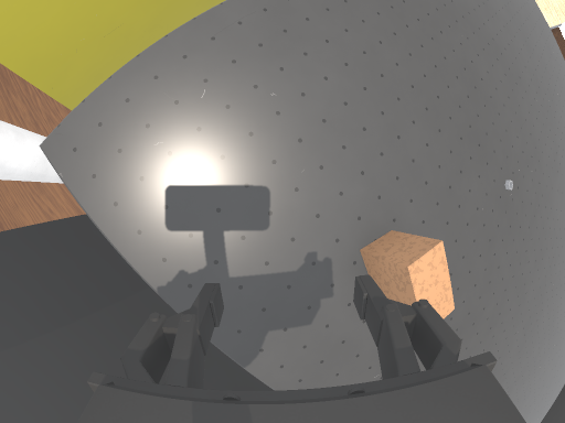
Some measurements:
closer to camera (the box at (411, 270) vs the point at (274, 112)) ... The box at (411, 270)
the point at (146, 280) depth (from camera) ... 19 cm
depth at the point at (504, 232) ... 30 cm
